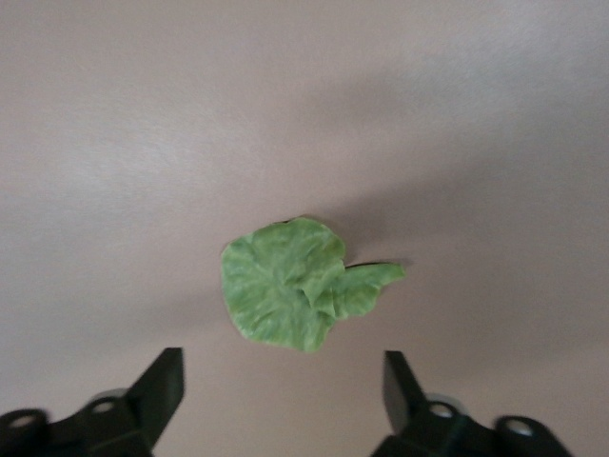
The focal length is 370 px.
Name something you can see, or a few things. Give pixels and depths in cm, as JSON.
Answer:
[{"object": "green lettuce", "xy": [295, 283], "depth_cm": 28.9}]

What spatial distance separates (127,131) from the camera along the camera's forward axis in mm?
261

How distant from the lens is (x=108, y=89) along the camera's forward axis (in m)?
0.253

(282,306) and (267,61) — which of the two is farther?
(282,306)

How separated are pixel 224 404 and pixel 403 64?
314 millimetres

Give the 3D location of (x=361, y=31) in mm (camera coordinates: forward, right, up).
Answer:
(248, 36, 136)

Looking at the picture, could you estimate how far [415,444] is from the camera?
0.293 ft

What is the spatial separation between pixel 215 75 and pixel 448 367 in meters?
0.305

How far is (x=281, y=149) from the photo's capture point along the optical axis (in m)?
0.268

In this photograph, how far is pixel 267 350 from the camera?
31.5 cm

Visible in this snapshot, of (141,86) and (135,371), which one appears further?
(135,371)

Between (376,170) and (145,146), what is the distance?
0.556 ft

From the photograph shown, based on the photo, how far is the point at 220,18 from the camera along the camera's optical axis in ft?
0.797

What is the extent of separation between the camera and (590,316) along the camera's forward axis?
0.317m

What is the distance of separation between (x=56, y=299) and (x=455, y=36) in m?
0.361

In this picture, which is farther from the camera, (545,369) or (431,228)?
(545,369)

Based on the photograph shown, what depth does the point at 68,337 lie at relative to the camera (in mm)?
305

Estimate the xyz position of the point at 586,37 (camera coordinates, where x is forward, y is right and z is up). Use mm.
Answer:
(254, 193, 135)
